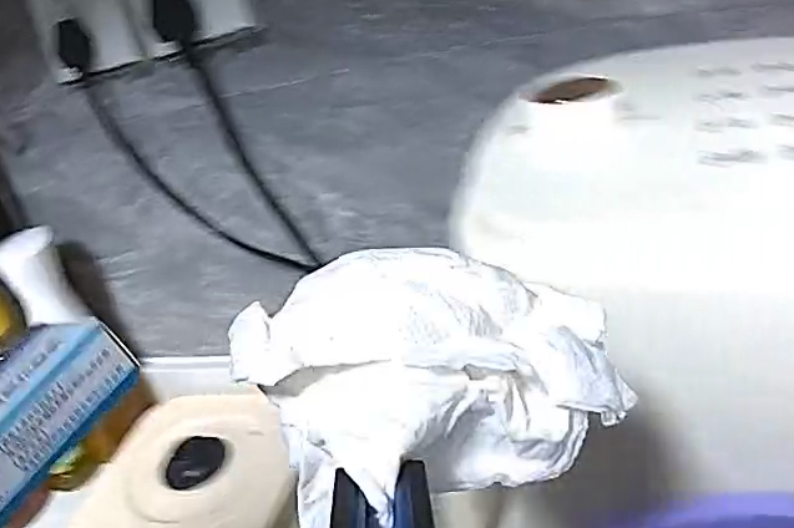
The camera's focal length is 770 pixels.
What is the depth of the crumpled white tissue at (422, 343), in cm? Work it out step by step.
True size ≈ 4.5 cm
Endpoints: (399, 248), (459, 492)
Size in pixels = sqrt((459 - 399)^2 + (492 - 248)^2) = 251 px
Depth = focal length * true size / size in pixels = 770 * 4.5 / 251 = 13.8 cm
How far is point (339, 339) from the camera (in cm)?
13.0
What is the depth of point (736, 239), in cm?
19.5
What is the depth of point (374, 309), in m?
0.131
